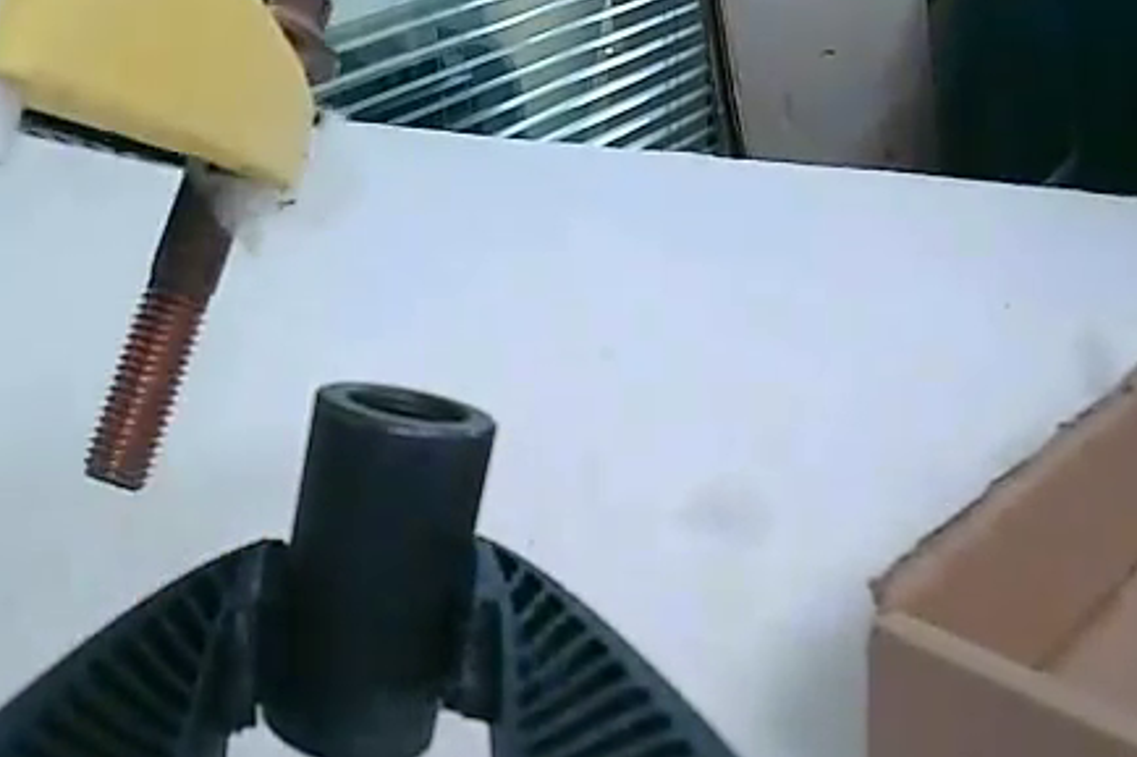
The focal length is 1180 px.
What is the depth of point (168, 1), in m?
0.125
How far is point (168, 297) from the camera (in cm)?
16.5
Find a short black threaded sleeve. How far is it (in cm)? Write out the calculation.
Position in the image: (383, 543)
Edge pixels: (274, 555), (472, 597)
Size in pixels = sqrt((472 - 274)^2 + (597 - 555)^2) = 202 px
Actual size ≈ 2.1 cm
Distance from the camera = focal length * actual size / size in pixels = 1180 * 2.1 / 202 = 12.3 cm
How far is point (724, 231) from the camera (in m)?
0.398
